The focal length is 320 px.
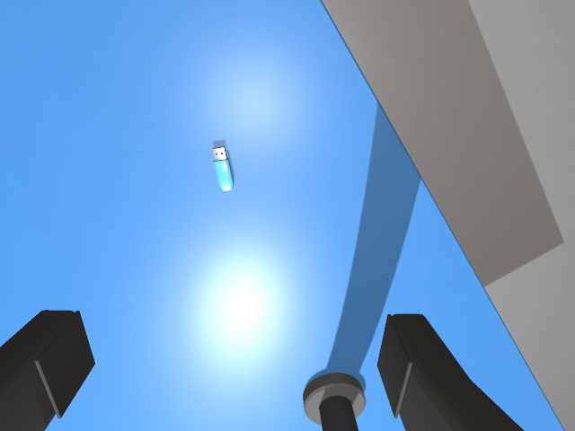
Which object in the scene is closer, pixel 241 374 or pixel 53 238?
pixel 53 238

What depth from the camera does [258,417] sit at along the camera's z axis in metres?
0.481

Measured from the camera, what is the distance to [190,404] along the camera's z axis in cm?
46.1

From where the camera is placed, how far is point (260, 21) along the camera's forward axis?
277 mm

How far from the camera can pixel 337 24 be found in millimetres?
944

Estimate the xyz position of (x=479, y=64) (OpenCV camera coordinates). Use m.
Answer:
(0.612, -0.483, 1.011)

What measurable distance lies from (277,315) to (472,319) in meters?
0.264

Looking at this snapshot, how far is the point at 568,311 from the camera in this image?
145.1 cm

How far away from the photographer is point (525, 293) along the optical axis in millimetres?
1394

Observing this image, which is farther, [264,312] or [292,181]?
[264,312]

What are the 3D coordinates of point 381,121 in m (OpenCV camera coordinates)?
(0.094, -0.094, 0.317)

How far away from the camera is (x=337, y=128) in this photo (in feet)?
1.042

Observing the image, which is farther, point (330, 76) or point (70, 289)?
point (70, 289)

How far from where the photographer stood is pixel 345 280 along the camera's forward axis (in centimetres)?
39.1

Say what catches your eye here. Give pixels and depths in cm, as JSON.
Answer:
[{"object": "USB stick", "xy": [223, 169], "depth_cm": 31.7}]

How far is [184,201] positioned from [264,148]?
0.103m

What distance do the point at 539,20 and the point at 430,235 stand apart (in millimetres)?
1054

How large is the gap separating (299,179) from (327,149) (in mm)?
42
